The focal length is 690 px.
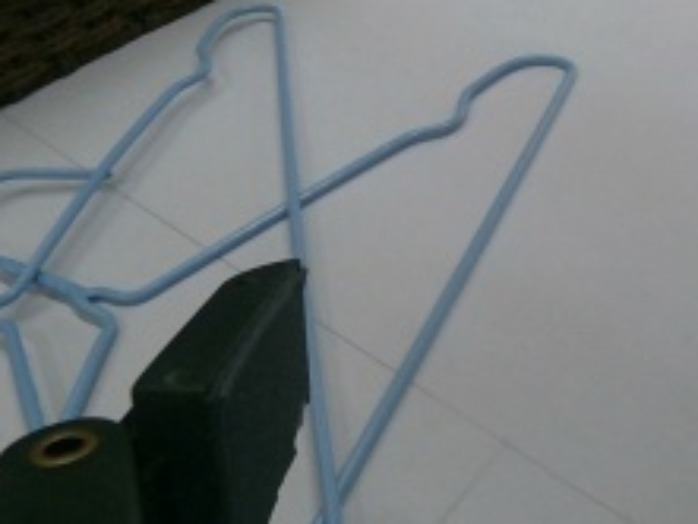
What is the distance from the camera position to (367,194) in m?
0.271

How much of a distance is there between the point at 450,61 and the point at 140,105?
0.483 ft

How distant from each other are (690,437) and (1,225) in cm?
26.2

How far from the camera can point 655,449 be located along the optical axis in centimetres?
17.7

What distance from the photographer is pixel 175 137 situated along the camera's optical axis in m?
0.317

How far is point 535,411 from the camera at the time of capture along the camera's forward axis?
192 millimetres

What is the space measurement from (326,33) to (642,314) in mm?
232

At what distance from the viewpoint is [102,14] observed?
36.8cm

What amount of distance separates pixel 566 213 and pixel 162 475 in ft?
0.671

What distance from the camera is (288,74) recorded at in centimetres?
34.2

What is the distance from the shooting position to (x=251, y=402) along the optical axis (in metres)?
0.077

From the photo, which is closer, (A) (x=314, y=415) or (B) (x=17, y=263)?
(A) (x=314, y=415)

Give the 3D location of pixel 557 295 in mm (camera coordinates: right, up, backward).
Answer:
(69, -11, -220)

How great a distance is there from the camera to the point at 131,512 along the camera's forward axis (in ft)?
0.197

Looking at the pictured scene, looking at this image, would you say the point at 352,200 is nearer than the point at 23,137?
Yes

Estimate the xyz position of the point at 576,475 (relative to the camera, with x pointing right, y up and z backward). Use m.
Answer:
(0.061, -0.057, -0.177)

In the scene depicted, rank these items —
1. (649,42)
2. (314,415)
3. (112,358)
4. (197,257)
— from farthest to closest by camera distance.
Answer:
(649,42) > (197,257) > (112,358) > (314,415)
